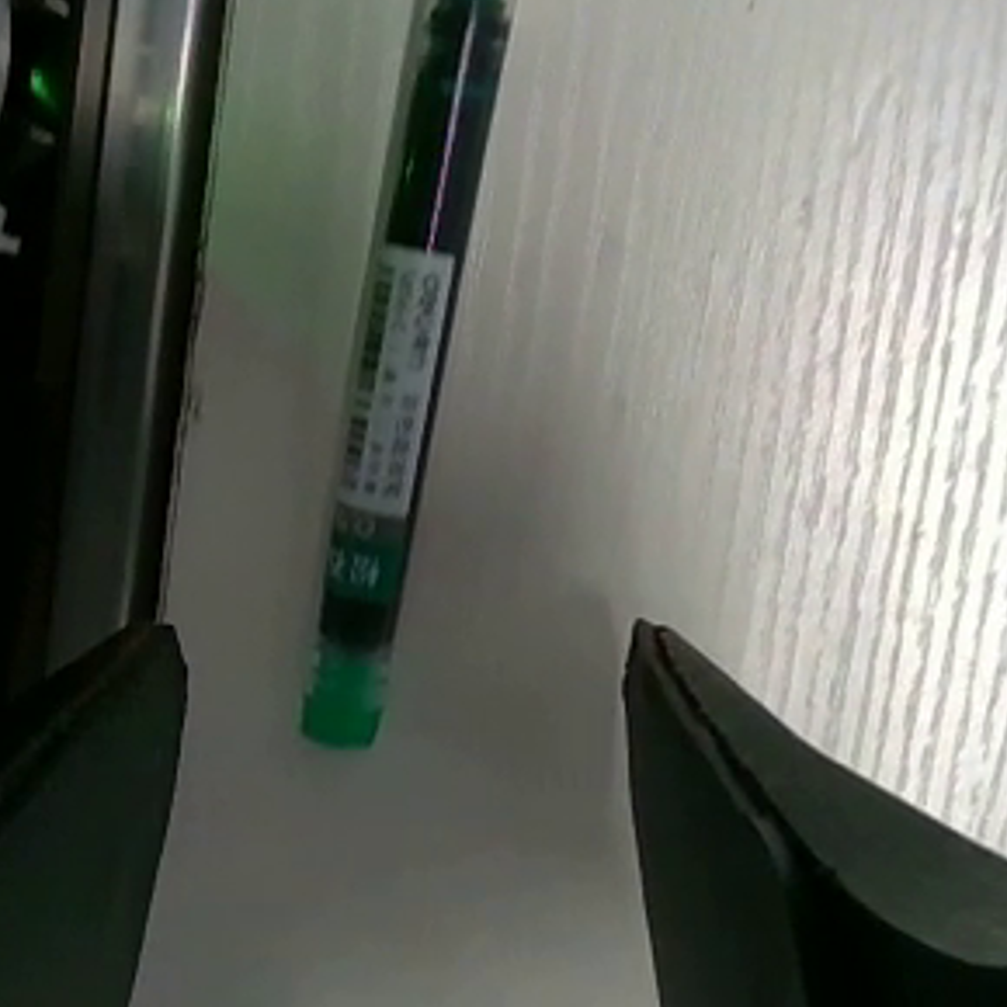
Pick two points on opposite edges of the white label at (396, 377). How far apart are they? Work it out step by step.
Real size ≈ 3.1 cm
Edges: (372, 511), (419, 251)
Apparent size = √((419 − 372)² + (511 − 251)²) = 264 px
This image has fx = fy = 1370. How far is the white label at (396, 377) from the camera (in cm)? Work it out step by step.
Distance from the camera = focal length × real size ÷ apparent size = 1370 × 3.1 ÷ 264 = 16.1 cm
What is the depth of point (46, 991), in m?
0.101
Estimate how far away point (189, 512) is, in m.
0.166
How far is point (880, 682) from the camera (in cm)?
16.2
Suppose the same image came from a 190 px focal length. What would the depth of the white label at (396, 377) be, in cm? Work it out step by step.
Distance from the camera = focal length × real size ÷ apparent size = 190 × 3.1 ÷ 264 = 2.2 cm
